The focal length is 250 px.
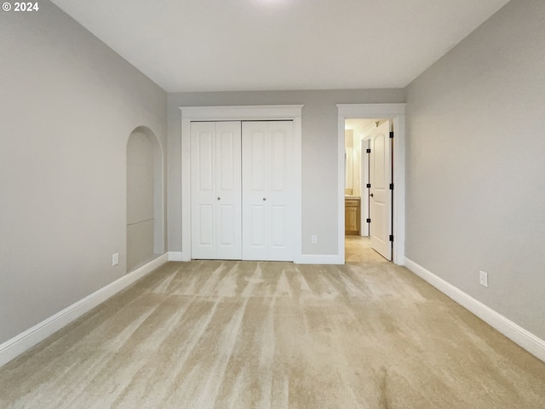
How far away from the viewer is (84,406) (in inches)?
49.8

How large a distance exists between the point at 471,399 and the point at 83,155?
3.18 metres

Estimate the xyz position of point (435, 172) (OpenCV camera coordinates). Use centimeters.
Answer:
(182, -36, 285)

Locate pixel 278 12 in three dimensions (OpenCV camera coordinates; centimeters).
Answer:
(5, -153, 203)

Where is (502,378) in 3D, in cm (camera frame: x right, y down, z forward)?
(132, 99, 145)

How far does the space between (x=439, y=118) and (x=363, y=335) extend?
7.84 ft

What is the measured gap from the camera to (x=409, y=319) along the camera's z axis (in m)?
2.13

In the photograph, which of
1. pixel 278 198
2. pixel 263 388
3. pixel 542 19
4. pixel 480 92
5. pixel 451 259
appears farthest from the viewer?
pixel 278 198

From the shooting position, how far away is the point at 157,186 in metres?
3.69

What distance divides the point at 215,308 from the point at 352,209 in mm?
4536

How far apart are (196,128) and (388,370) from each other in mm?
3601

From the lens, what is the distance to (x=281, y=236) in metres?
3.79

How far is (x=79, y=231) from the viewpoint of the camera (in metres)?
2.21

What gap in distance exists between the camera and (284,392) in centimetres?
135

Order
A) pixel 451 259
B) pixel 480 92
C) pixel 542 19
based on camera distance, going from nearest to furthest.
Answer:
pixel 542 19 → pixel 480 92 → pixel 451 259

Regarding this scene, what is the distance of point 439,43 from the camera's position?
247 centimetres

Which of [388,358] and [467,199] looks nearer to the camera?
[388,358]

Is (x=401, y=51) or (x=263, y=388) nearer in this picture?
(x=263, y=388)

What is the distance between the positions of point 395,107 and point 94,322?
13.8 ft

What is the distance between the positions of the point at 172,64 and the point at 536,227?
3589mm

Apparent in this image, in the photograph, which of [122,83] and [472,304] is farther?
[122,83]

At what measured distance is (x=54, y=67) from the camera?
194cm

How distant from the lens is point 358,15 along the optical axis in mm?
2076
